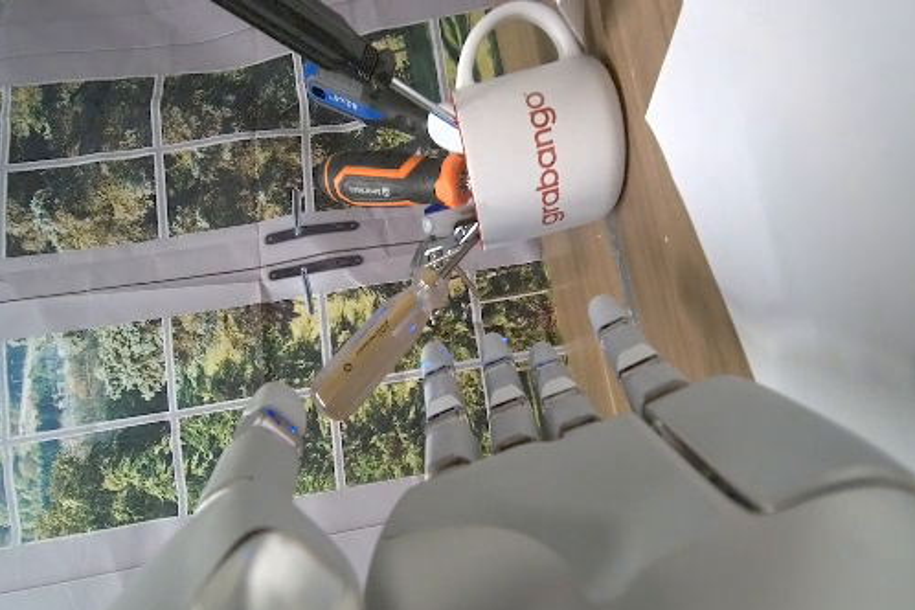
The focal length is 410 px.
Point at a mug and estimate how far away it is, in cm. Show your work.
Location: (541, 136)
Edge pixels: (461, 132), (620, 102)
Span in the image = √((620 - 461)² + (132 - 102)²) = 162 px
Actual span ≈ 8.8 cm
Distance from the camera = focal length · actual span / span in the image = 410 · 8.8 / 162 = 22.3 cm
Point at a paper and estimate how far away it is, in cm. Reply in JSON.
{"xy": [871, 203], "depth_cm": 10.0}
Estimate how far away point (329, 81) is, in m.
0.281
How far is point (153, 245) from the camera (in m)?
0.541
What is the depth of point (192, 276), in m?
0.536
